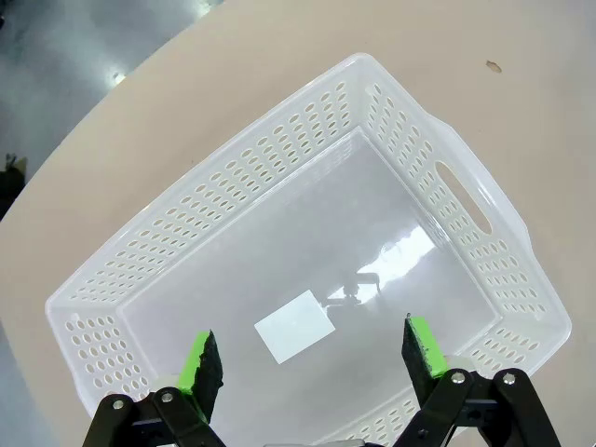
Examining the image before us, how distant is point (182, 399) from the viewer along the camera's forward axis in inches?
3.56

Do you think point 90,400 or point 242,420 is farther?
point 242,420

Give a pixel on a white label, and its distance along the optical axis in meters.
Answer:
[295,326], 0.239 meters

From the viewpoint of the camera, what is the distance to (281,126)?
0.635ft

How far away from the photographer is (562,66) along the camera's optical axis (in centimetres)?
23.0

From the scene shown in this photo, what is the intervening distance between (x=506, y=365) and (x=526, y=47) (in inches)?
11.14

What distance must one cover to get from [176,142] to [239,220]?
0.301ft

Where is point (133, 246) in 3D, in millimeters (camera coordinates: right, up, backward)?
(-111, -12, -210)

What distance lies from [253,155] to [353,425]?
20.4cm

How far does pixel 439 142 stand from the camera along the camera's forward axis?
0.554 ft

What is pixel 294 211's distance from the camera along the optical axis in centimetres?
24.9

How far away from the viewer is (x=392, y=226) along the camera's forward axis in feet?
0.780

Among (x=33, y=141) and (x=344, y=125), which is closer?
(x=344, y=125)

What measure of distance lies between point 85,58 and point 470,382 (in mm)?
2011

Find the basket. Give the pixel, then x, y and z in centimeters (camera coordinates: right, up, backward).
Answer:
(234, 178), at (-4.1, 3.2, -21.4)

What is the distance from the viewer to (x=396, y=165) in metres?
0.237

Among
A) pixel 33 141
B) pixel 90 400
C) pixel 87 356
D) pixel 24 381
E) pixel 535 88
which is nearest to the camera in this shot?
pixel 90 400

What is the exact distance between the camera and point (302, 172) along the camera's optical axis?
0.253 meters

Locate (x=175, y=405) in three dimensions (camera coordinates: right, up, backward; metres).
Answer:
(-0.036, -0.053, -0.087)
